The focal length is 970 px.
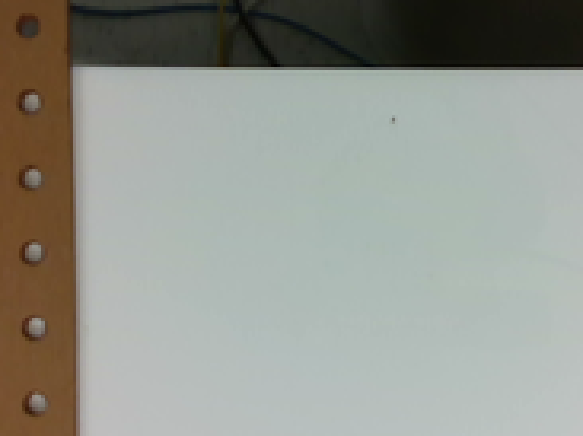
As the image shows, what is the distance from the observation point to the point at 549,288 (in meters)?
0.326

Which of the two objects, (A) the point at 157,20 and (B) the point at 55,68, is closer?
(B) the point at 55,68

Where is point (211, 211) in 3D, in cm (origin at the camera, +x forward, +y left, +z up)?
(33.4, 2.7, 0.2)

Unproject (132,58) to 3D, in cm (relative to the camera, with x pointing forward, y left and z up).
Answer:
(113.8, 18.1, 18.2)

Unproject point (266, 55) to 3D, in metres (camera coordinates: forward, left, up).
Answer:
(1.124, 0.029, 0.185)

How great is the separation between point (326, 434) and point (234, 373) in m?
0.037

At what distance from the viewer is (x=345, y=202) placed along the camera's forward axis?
0.331 meters

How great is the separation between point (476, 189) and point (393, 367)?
0.067 metres

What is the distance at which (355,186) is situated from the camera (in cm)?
33.1

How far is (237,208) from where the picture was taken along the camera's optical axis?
333 mm

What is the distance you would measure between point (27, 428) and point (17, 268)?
54 mm

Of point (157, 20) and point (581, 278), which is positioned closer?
point (581, 278)

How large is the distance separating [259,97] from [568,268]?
120 millimetres

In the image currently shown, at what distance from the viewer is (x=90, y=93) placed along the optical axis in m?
0.338

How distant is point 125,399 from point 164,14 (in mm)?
859

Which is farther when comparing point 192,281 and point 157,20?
point 157,20

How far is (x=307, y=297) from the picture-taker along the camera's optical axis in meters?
0.331

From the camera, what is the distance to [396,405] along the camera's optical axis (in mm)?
328

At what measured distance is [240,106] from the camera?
33.5cm

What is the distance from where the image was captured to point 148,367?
333mm
